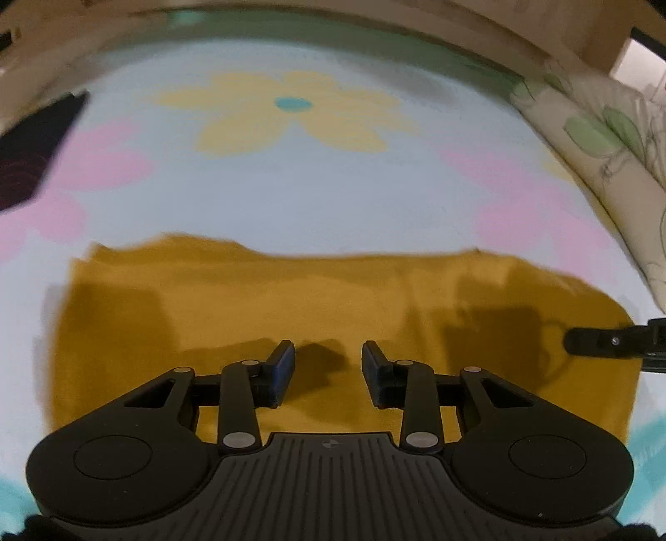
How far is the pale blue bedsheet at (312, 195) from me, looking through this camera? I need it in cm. 25.7
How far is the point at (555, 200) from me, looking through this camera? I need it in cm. 35.6
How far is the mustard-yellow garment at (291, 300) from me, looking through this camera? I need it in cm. 18.9
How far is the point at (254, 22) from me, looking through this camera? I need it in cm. 56.1
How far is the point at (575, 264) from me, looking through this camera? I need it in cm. 28.5
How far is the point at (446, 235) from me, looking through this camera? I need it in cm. 26.1
